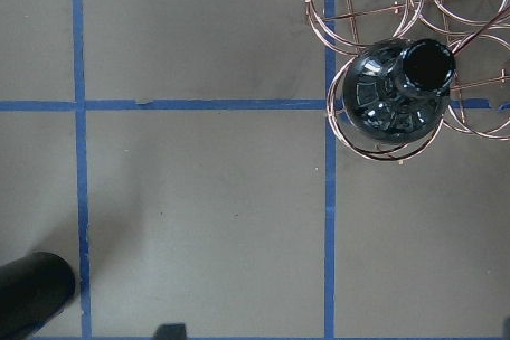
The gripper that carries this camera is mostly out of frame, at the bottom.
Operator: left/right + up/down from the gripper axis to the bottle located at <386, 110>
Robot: 3.9 cm to the right and 6.3 cm up.
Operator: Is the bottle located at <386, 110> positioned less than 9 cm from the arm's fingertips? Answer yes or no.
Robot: No.
